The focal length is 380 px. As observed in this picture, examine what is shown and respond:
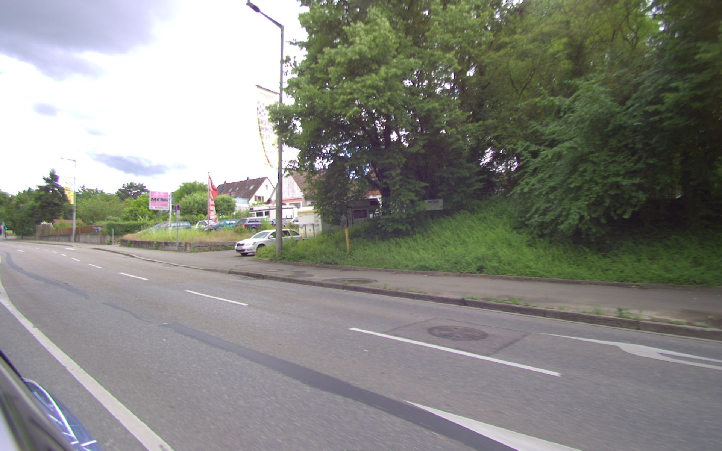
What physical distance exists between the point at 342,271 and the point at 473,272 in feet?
14.9

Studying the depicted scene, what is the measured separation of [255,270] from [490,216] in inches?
383

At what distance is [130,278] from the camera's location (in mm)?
12037

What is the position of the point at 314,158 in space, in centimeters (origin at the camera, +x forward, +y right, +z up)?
(1650, -180, 281)

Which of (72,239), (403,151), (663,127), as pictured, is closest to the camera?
(663,127)

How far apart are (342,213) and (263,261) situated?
15.0ft

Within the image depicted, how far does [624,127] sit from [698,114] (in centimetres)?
168

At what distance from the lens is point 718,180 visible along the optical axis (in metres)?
10.7

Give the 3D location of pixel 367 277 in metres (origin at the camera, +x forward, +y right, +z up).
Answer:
(11.63, 0.37, -1.61)

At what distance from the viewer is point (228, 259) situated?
19958mm

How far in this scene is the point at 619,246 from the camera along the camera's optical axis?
11.2 metres

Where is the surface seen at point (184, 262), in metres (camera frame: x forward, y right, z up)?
(19.25, -8.77, -1.91)

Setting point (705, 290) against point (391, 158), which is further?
point (391, 158)

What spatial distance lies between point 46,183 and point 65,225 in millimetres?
18678

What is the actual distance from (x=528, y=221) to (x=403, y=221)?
15.8 feet

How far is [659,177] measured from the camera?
10.4 metres

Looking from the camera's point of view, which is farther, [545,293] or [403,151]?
[403,151]

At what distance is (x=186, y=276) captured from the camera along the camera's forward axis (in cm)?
1308

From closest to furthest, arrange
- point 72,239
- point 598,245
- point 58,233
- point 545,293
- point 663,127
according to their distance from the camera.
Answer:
point 545,293 < point 663,127 < point 598,245 < point 72,239 < point 58,233

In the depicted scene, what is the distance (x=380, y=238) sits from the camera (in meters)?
17.2

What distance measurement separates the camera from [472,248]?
12319 millimetres

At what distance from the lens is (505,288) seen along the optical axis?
895 cm

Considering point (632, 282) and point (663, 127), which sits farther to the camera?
point (663, 127)
